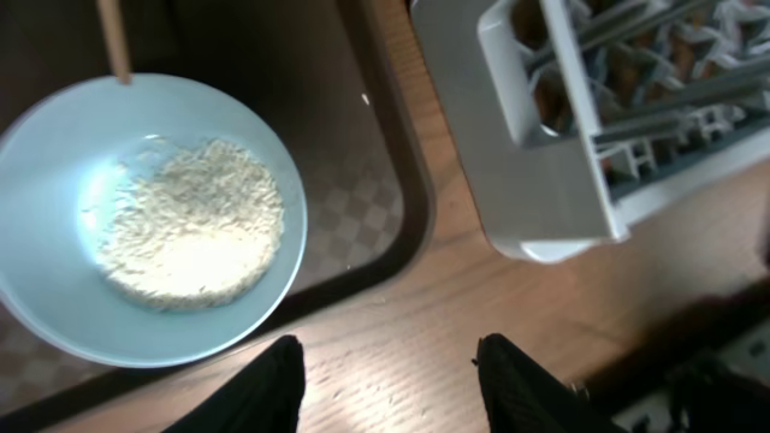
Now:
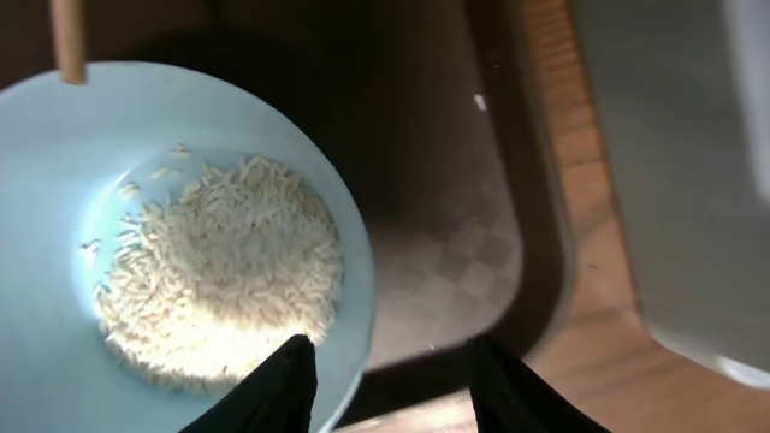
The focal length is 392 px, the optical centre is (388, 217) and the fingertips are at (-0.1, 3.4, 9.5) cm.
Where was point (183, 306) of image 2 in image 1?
[172, 240]
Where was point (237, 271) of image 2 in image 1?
[210, 213]
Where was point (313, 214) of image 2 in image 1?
[259, 176]
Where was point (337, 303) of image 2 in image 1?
[280, 233]
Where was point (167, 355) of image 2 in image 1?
[158, 283]
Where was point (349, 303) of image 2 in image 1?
[289, 233]
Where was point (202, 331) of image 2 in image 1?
[188, 255]
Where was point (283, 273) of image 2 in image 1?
[242, 214]
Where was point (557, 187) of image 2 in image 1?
[419, 153]
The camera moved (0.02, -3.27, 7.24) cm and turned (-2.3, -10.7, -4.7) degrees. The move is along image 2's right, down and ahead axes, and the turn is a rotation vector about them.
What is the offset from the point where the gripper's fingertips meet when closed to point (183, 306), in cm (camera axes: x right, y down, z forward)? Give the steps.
Match in image 1: (172, 240)
Lens distortion: small
Without the rotation = (172, 240) rotated by (2.3, 10.7, 4.7) degrees = (259, 210)
Shift in y = 210 − 306 = -96 px
Pixels from centre = 210 − 217 = -7 px
Depth = (focal length × move down − pixels from centre × move ahead) ÷ shift = (392 × (-3.27) − (-7) × 7.24) ÷ (-96) = (-1281.84 − (-50.68)) ÷ (-96) = -1231.16 ÷ (-96) = 12.8 cm
Right of the camera = (x − centre x) × depth ÷ focal length = (183 − 388) × 12.8 ÷ 392 = -6.7 cm
Down from the camera = (y − centre y) × depth ÷ focal length = (306 − 217) × 12.8 ÷ 392 = 2.9 cm
From the fingertips = (right, down, depth) − fingertips = (-6.7, 2.9, 12.8) − (-0.1, 3.4, 9.5) = (-6.6, -0.5, 3.3) cm
Is that point where the fingertips would close? no
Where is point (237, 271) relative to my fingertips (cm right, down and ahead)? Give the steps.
Match in image 1: (210, 213)
Lens distortion: small
Without the rotation = (210, 213) rotated by (2.3, 10.7, 4.7) degrees = (293, 187)
Shift in y = 187 − 271 = -84 px
Pixels from centre = 187 − 217 = -30 px
Depth = (focal length × move down − pixels from centre × move ahead) ÷ shift = (392 × (-3.27) − (-30) × 7.24) ÷ (-84) = (-1281.84 − (-217.2)) ÷ (-84) = -1064.64 ÷ (-84) = 12.7 cm
Right of the camera = (x − centre x) × depth ÷ focal length = (237 − 388) × 12.7 ÷ 392 = -4.9 cm
Down from the camera = (y − centre y) × depth ÷ focal length = (271 − 217) × 12.7 ÷ 392 = 1.7 cm
From the fingertips = (right, down, depth) − fingertips = (-4.9, 1.7, 12.7) − (-0.1, 3.4, 9.5) = (-4.8, -1.7, 3.2) cm
Is that point where the fingertips would close? no
